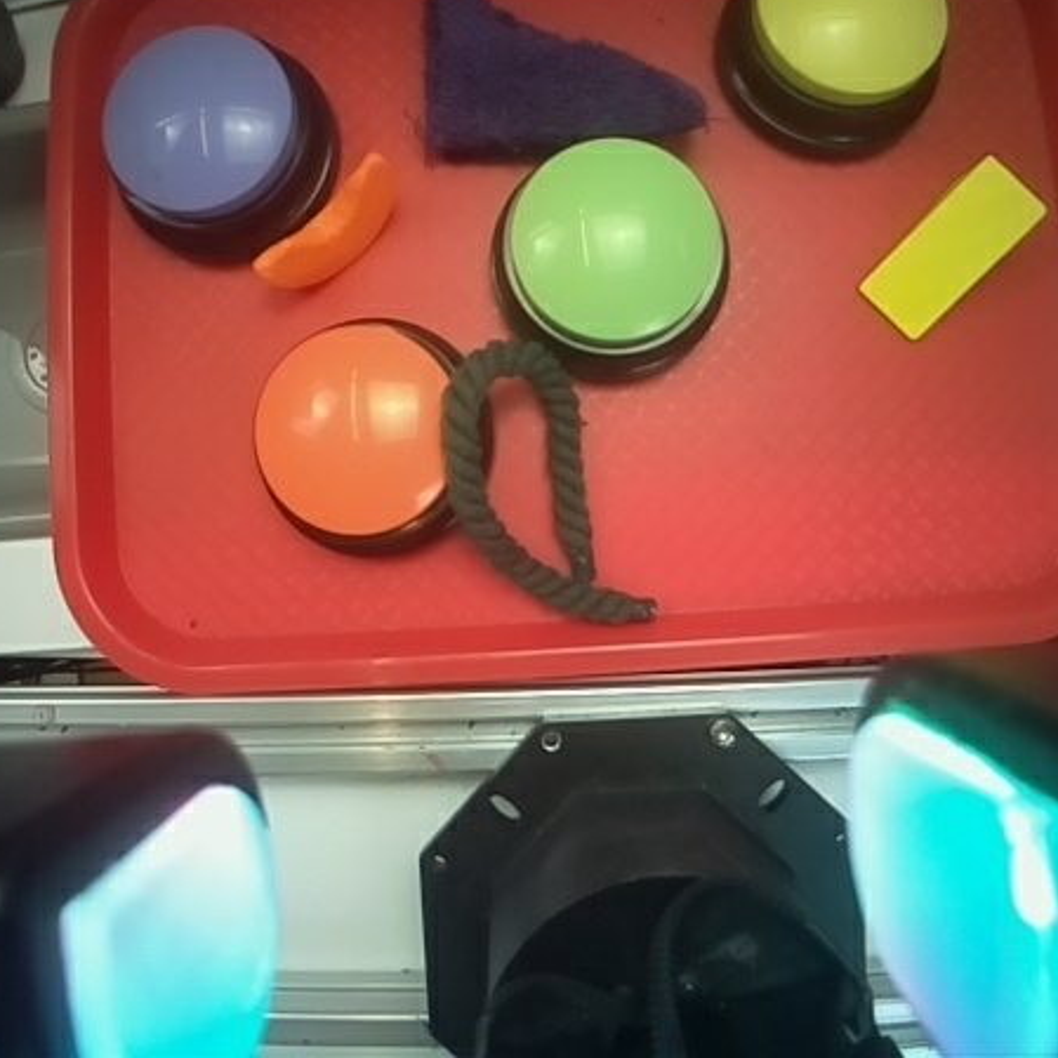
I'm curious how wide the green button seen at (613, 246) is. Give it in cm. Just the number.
7.8

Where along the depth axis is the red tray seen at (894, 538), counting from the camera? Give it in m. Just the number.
0.290

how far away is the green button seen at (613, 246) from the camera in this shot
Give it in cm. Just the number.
25.8

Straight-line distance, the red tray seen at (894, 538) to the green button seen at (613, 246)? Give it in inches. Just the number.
5.9

